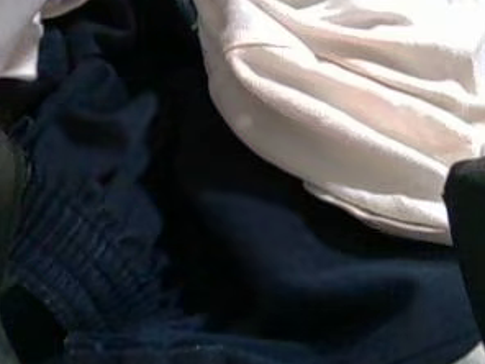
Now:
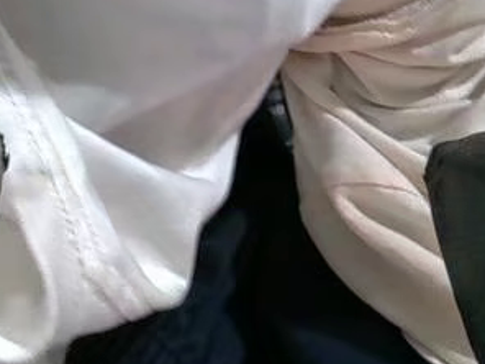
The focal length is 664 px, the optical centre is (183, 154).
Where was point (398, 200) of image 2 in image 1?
[291, 59]
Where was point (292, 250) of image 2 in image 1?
[202, 124]
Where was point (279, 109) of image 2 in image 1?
out of view
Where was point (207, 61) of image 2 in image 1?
out of view
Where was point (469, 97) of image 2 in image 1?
out of view
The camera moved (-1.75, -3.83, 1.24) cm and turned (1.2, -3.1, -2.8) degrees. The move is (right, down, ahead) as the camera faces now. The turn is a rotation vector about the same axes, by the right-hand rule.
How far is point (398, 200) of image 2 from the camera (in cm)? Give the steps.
Same point in image 1: (291, 59)
Lens distortion: small
With the camera's turn undone = (291, 59) rotated by (-1.2, 3.1, 2.8) degrees = (332, 79)
Parallax in y = 79 − 200 = -121 px
Pixels from centre = 79 − 154 = -75 px
Depth = (focal length × move down − pixels from centre × move ahead) ÷ parallax = (664 × (-3.83) − (-75) × 1.24) ÷ (-121) = (-2543.12 − (-93)) ÷ (-121) = -2450.12 ÷ (-121) = 20.2 cm
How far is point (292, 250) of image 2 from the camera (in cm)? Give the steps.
Same point in image 1: (202, 124)
Lens distortion: small
With the camera's turn undone = (202, 124) rotated by (-1.2, 3.1, 2.8) degrees = (239, 140)
Parallax in y = 140 − 250 = -110 px
Pixels from centre = 140 − 154 = -14 px
Depth = (focal length × move down − pixels from centre × move ahead) ÷ parallax = (664 × (-3.83) − (-14) × 1.24) ÷ (-110) = (-2543.12 − (-17.36)) ÷ (-110) = -2525.76 ÷ (-110) = 23.0 cm
